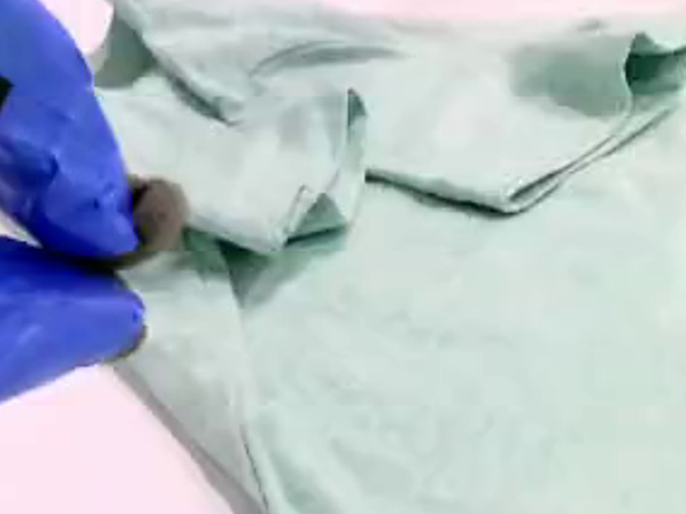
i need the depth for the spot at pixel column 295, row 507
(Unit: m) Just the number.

0.133

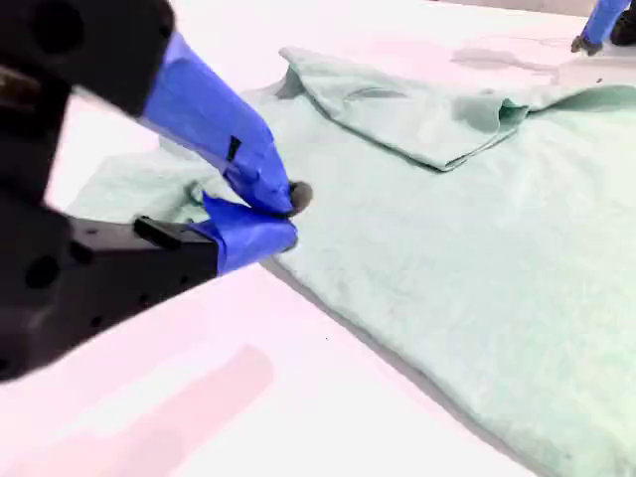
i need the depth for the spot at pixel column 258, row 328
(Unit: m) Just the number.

0.133

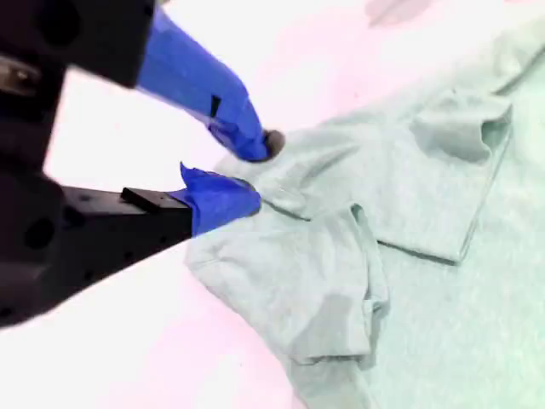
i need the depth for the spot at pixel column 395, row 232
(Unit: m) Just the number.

0.132

